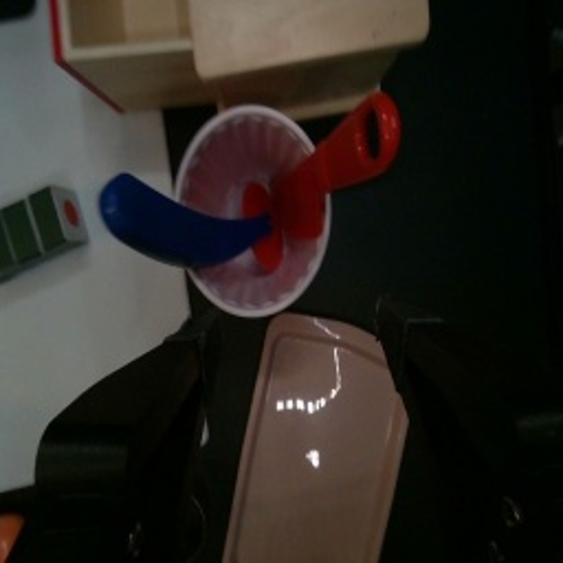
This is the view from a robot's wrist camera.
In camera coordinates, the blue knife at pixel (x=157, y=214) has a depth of 7.2 inches.
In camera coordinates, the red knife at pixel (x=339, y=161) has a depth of 6.8 inches.
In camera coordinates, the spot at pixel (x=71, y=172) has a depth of 12.2 inches.
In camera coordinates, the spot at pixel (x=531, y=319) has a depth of 13.7 inches.
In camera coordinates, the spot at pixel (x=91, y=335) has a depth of 12.6 inches.
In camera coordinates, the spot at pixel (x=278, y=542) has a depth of 13.3 inches.
